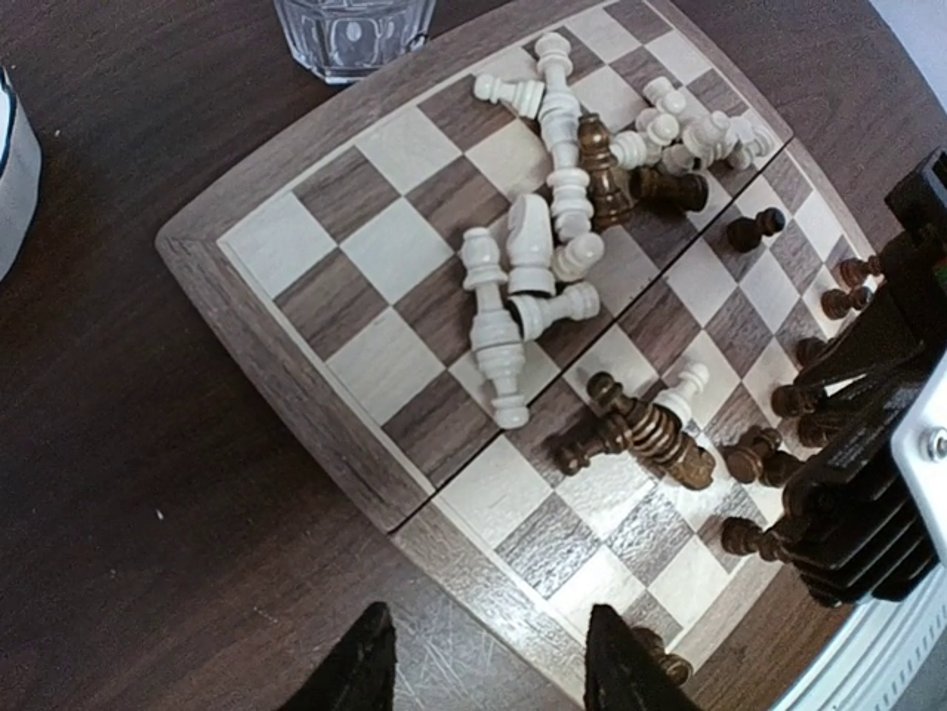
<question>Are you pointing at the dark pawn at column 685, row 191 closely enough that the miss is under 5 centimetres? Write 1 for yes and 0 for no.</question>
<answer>0</answer>
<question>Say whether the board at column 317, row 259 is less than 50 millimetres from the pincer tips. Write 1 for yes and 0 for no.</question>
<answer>0</answer>
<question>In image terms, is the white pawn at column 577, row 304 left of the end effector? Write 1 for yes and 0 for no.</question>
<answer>0</answer>
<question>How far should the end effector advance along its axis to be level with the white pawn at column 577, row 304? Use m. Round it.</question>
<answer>Around 0.10 metres forward.</answer>
